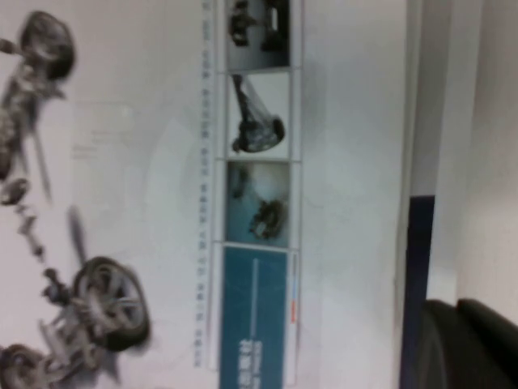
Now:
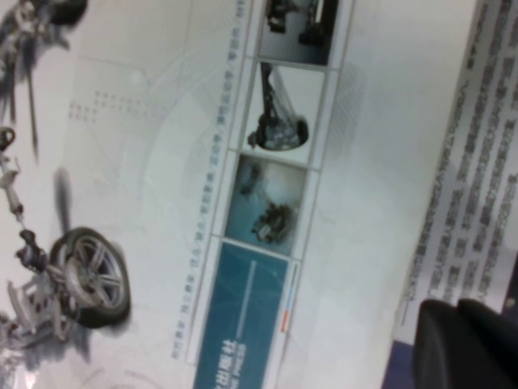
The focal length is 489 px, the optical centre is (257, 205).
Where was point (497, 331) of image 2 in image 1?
on the gripper
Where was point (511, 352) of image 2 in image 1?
on the gripper
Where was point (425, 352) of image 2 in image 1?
on the gripper
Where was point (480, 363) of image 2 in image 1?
on the gripper
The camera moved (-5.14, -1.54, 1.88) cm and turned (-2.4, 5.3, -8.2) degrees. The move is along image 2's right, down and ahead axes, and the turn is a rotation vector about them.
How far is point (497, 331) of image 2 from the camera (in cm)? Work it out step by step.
Match in image 1: it moves with the camera, so can't triangulate
Depth by eye ≈ 9.8 cm
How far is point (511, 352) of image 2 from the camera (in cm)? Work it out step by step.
Match in image 1: it moves with the camera, so can't triangulate
Depth by eye ≈ 9.1 cm
